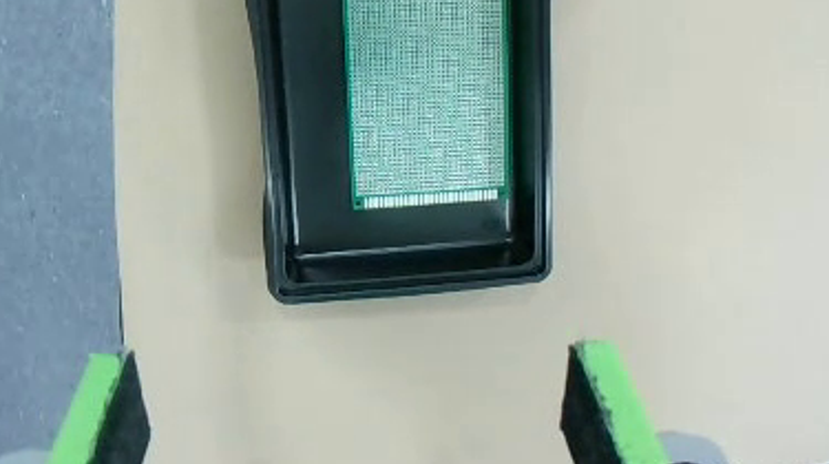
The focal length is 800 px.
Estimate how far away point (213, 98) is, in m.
0.383
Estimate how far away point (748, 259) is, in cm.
42.5
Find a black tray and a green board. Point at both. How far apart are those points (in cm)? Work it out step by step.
Black tray: pixel (332, 248), depth ≈ 40.0 cm
Green board: pixel (425, 27), depth ≈ 38.1 cm
Difference in the image plane ≈ 11.9 cm
Depth difference = 40.0 − 38.1 = 1.9 cm
Distance = √(difference in the image plane² + depth difference²) = √(11.9² + 1.9²) = 12.1 cm
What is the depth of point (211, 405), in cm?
41.6
